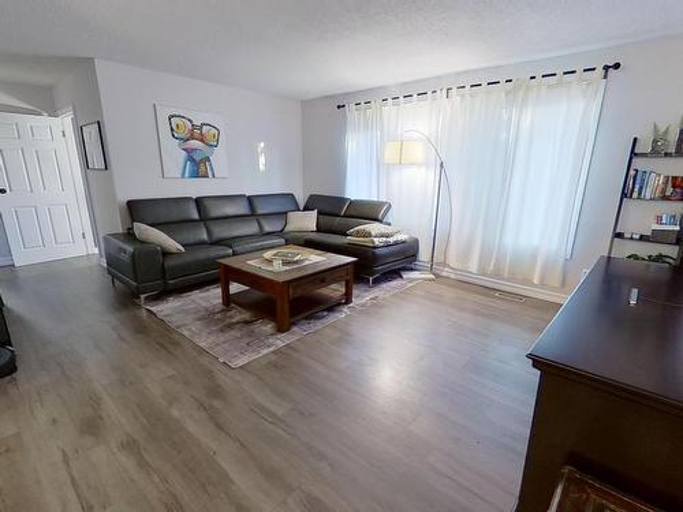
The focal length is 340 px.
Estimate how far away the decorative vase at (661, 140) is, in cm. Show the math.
Edge pixels: (661, 126), (657, 154)
Physical size: about 23.0 cm
Size in pixels = sqrt((661 - 657)^2 + (154 - 126)^2) = 28 px
Distance from the camera = focal length * physical size / size in pixels = 340 * 23.0 / 28 = 279.3 cm
